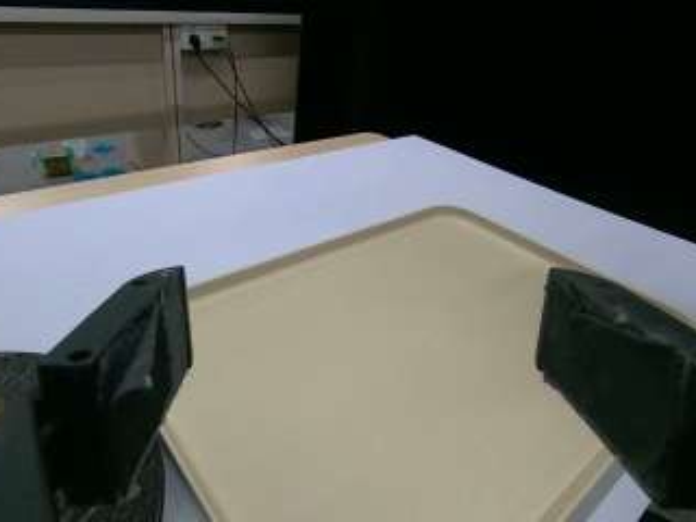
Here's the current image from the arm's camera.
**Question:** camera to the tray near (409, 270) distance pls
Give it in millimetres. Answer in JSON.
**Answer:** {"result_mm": 441}

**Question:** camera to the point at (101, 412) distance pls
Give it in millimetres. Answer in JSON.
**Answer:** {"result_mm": 60}

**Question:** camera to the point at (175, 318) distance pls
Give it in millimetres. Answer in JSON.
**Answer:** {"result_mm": 87}

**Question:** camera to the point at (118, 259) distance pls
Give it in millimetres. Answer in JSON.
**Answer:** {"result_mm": 390}

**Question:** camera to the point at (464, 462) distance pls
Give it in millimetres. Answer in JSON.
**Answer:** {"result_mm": 276}

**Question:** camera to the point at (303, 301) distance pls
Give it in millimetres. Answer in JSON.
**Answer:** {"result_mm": 382}

